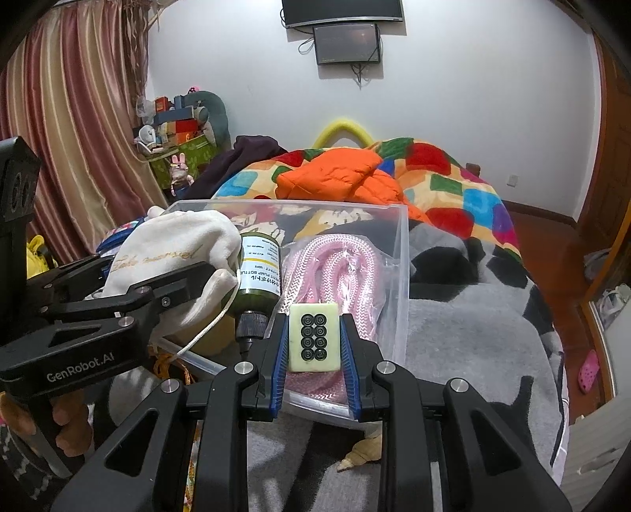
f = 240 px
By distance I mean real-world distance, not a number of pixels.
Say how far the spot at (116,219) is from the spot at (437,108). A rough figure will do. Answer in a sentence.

The distance separating the spot at (116,219) and the spot at (437,108) is roughly 91 in.

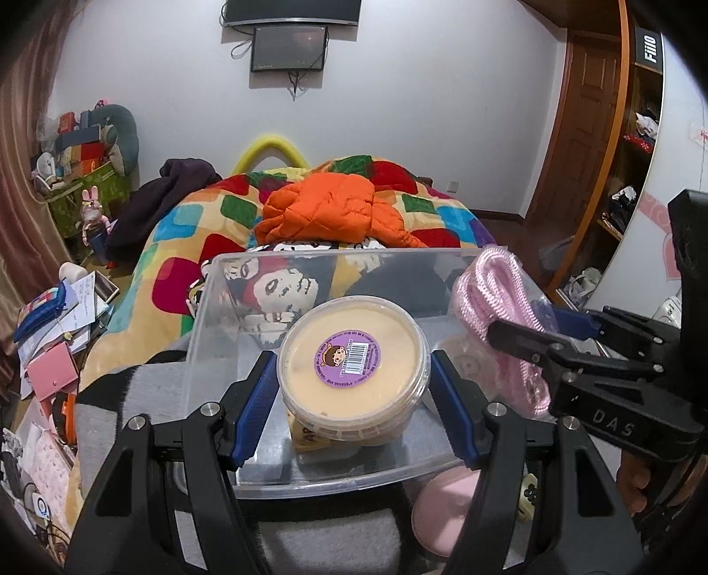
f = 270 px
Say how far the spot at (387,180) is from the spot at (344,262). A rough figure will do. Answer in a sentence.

The distance separating the spot at (387,180) and the spot at (344,262) is roughly 27 in.

